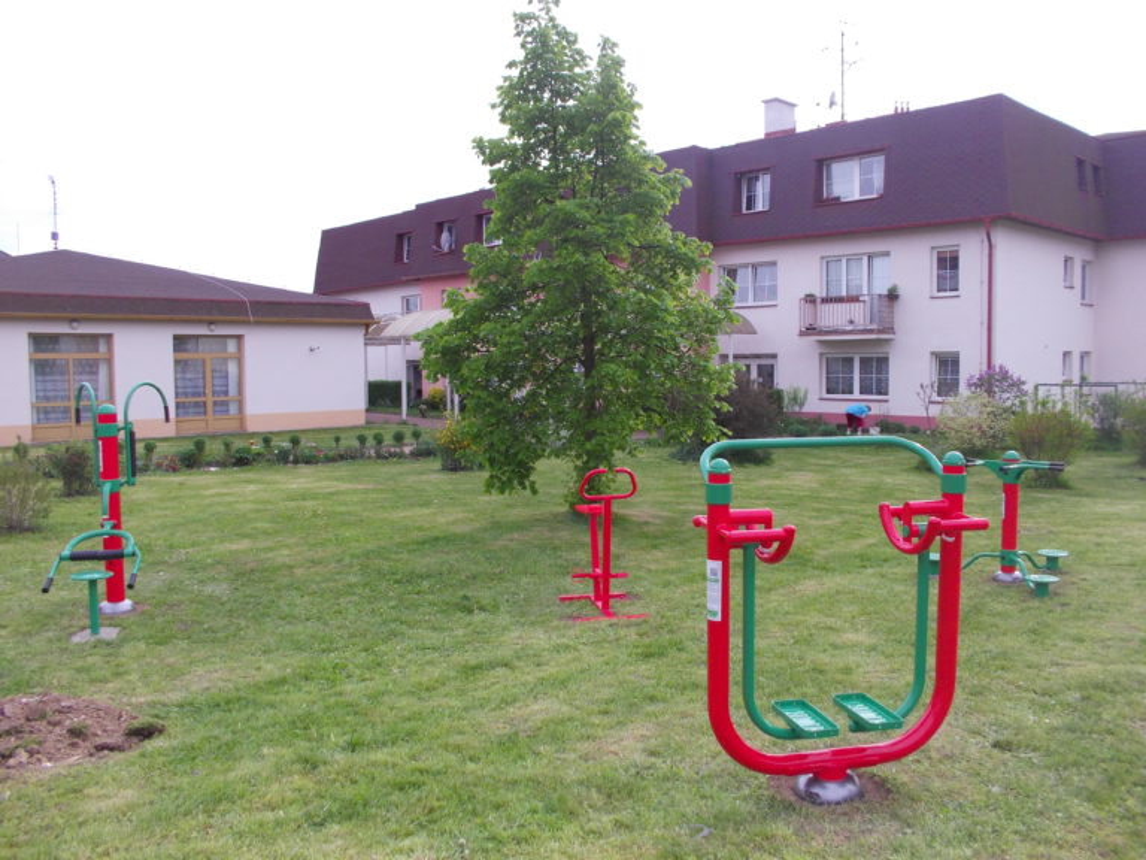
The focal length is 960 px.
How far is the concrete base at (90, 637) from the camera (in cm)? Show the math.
Opposite edges: (71, 636), (120, 633)
True size ≈ 33.9 cm
Size in pixels = √((120 - 71)² + (636 - 633)²) = 49 px
Depth = focal length · true size / size in pixels = 960 · 33.9 / 49 = 664.2 cm
